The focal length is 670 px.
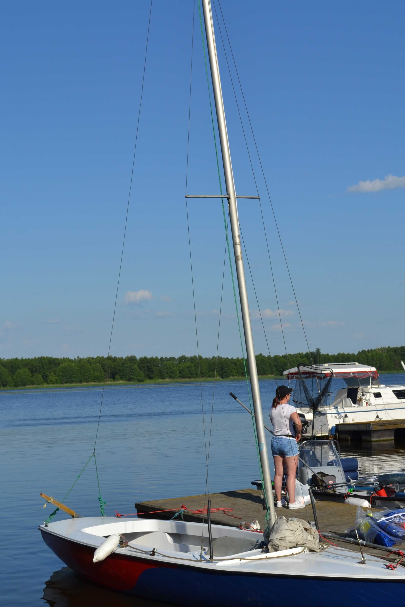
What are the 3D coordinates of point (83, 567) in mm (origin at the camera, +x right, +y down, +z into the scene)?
(-1880, 4160, 10366)

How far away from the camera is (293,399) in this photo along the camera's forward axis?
3076cm

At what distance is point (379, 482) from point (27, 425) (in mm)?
39822

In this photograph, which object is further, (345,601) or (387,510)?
(387,510)

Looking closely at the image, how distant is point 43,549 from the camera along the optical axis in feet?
43.7

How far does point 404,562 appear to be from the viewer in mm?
7900

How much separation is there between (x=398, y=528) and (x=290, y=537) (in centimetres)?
201

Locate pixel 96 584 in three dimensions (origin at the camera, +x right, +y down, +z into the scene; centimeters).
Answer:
(-170, 450, 1050)

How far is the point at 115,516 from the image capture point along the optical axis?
12.5 m

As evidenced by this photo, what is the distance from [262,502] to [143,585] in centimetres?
413

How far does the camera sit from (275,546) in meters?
8.43

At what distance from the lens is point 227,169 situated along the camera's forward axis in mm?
9212

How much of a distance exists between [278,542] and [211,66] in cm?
642

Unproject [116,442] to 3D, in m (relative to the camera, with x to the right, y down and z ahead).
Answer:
(-4.49, 7.25, 34.44)

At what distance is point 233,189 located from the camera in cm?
919

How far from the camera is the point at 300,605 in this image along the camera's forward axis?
25.4ft

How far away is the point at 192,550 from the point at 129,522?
138cm

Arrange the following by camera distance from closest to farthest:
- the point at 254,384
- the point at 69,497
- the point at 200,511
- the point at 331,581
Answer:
1. the point at 331,581
2. the point at 254,384
3. the point at 200,511
4. the point at 69,497

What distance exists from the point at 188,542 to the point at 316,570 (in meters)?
3.53

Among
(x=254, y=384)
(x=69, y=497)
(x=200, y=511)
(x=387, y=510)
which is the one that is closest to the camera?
(x=254, y=384)

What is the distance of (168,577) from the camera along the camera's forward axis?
8892mm

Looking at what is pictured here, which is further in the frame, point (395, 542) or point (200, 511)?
point (200, 511)
